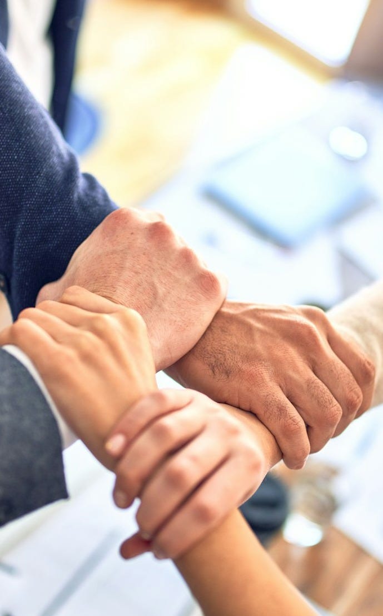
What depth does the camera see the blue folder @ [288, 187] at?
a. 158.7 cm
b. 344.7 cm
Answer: a. 158.7 cm
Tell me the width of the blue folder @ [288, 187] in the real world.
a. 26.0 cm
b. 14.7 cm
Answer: a. 26.0 cm
